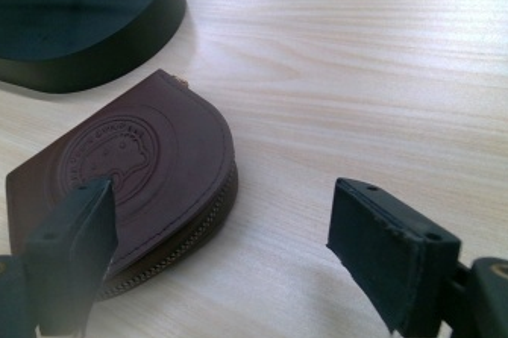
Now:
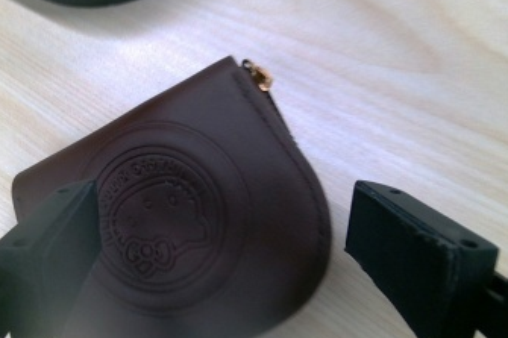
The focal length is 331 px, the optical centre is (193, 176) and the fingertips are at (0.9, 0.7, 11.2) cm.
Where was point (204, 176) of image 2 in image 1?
[143, 125]
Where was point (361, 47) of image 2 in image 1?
[250, 75]
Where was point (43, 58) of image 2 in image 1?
[44, 122]
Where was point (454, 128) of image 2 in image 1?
[319, 101]
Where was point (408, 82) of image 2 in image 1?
[283, 86]
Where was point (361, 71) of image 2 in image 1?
[253, 86]
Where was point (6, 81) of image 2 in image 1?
[16, 140]
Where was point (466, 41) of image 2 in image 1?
[309, 61]
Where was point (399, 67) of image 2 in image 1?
[275, 80]
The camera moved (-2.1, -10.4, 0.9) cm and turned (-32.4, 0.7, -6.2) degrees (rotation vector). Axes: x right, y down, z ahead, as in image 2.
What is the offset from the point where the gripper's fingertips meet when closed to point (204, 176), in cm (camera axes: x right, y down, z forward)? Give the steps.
In image 1: (143, 125)
Lens distortion: small
Corrected for the turn = (143, 125) rotated by (32.4, -0.7, 6.2) degrees = (142, -122)
Shift in y = -122 - 176 = -298 px
Pixels from centre = -122 - 176 = -298 px
Depth = (focal length * move down - pixels from centre * move ahead) / shift = (331 * (-10.4) - (-298) * 0.9) / (-298) = (-3442.4 - (-268.2)) / (-298) = -3174.2 / (-298) = 10.7 cm
Right of the camera = (x - centre x) * depth / focal length = (204 - 193) * 10.7 / 331 = 0.4 cm
Down from the camera = (y - centre y) * depth / focal length = (176 - 176) * 10.7 / 331 = 0.0 cm
From the fingertips = (right, down, depth) - fingertips = (0.4, 0.0, 10.7) - (0.9, 0.7, 11.2) = (-0.5, -0.7, -0.5) cm
Between the fingers? yes
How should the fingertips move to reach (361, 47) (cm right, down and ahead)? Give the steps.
In image 1: (250, 75)
Lens distortion: small
Corrected for the turn = (250, 75) rotated by (32.4, -0.7, 6.2) degrees = (300, -196)
Shift in y = -196 - 47 = -243 px
Pixels from centre = -196 - 176 = -372 px
Depth = (focal length * move down - pixels from centre * move ahead) / shift = (331 * (-10.4) - (-372) * 0.9) / (-243) = (-3442.4 - (-334.8)) / (-243) = -3107.6 / (-243) = 12.8 cm
Right of the camera ~ 6.6 cm
Down from the camera ~ -5.1 cm
From the fingertips = (right, down, depth) - fingertips = (6.6, -5.1, 12.8) - (0.9, 0.7, 11.2) = (5.7, -5.8, 1.6) cm
Between the fingers? no
